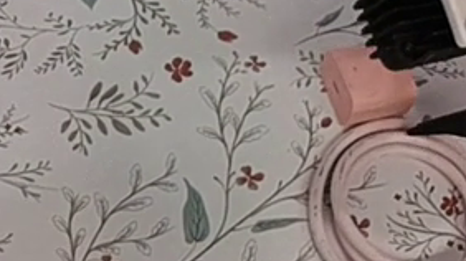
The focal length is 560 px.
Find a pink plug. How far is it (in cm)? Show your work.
Location: (362, 90)
Opposite edges: (325, 91), (410, 75)
Apparent size = sqrt((410 - 325)^2 + (91 - 75)^2) = 86 px
True size: about 5.0 cm
Distance from the camera = focal length * true size / apparent size = 560 * 5.0 / 86 = 32.6 cm
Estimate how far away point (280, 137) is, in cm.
30.9
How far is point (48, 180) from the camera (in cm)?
28.3
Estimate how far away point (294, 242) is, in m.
0.273
